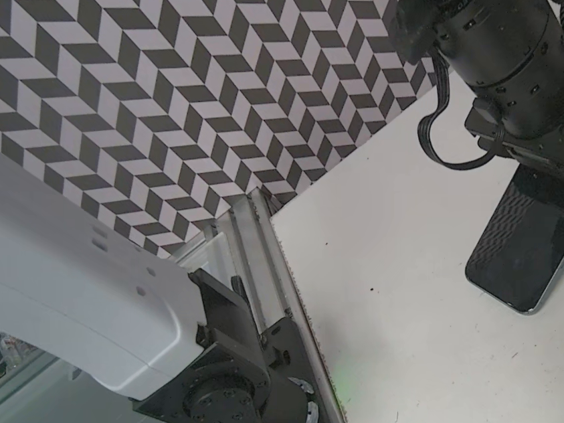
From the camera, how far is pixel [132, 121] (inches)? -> Around 21.6in
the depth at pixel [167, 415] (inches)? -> Around 11.2in
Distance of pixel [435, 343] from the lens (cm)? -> Around 32.7cm
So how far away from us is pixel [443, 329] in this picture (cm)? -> Around 33.0cm
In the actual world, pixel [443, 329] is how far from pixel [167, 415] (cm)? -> Around 20.3cm
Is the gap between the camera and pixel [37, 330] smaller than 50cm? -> Yes
